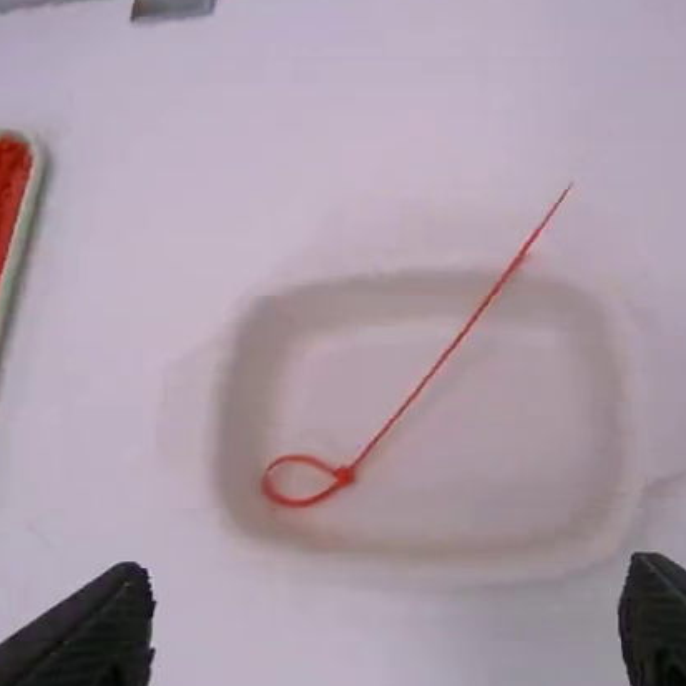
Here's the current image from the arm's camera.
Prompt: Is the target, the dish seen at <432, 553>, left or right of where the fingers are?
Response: right

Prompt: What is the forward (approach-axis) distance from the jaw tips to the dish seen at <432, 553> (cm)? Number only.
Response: 15.4

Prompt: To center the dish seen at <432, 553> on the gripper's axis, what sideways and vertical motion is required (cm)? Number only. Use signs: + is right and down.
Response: 2.0, 13.4

